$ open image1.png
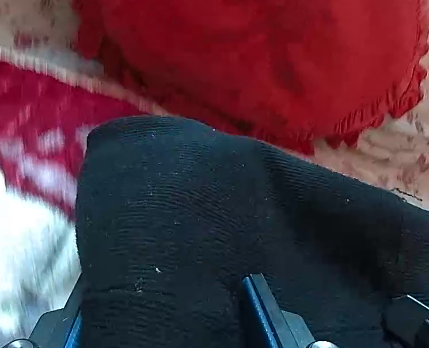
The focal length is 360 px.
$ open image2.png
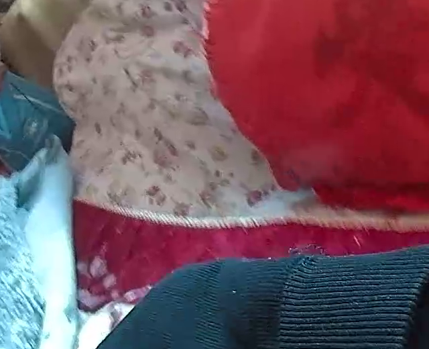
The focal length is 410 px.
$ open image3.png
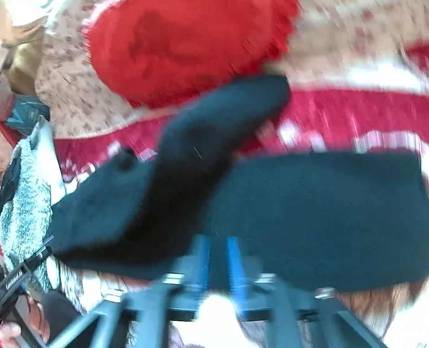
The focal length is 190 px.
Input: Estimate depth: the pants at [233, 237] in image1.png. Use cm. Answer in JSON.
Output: {"result_cm": 12.4}
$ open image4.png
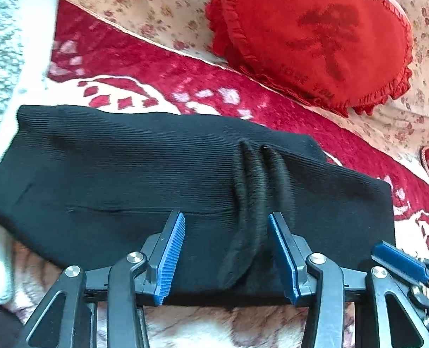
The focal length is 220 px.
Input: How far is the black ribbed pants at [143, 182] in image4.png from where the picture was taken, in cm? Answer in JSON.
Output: {"result_cm": 14.9}
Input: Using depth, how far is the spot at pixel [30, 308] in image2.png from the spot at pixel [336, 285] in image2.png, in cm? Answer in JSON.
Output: {"result_cm": 43.2}
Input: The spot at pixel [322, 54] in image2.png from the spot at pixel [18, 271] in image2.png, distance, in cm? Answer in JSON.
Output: {"result_cm": 41.5}
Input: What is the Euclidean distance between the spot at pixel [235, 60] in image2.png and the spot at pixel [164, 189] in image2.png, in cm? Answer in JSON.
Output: {"result_cm": 29.2}
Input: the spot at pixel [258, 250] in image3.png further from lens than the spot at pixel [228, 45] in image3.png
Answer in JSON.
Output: {"result": false}
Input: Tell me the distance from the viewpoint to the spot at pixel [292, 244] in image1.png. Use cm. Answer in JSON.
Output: {"result_cm": 13.9}
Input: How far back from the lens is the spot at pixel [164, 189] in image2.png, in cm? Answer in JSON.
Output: {"result_cm": 62.2}
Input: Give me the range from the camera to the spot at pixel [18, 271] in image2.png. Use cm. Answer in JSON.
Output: {"result_cm": 47.3}
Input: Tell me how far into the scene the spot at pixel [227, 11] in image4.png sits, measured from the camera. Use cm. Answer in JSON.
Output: {"result_cm": 26.6}
